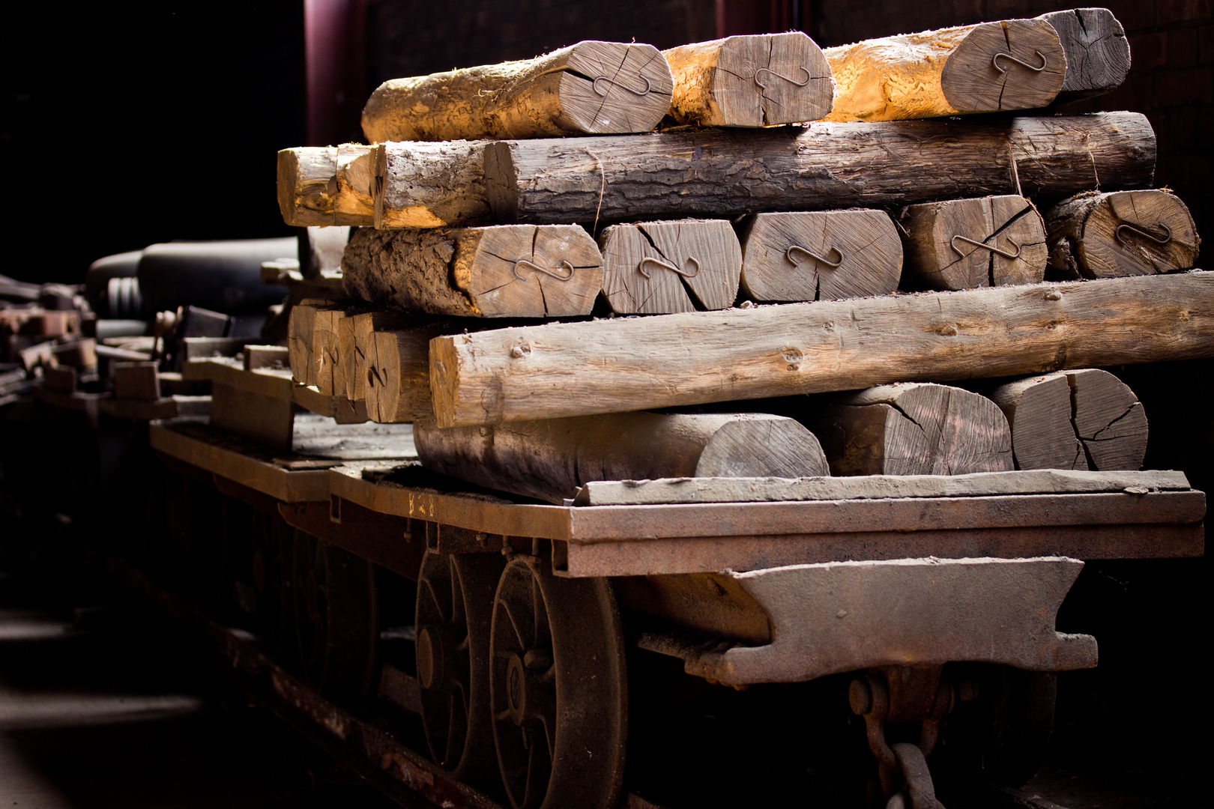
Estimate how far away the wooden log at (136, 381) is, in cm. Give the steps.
Opposite edges: (114, 381), (159, 381)
True size ≈ 27.6 cm
Apparent size = 159 - 114 = 45 px
Focal length ≈ 1330 px
Depth = focal length × true size / apparent size = 1330 × 27.6 / 45 = 815.7 cm
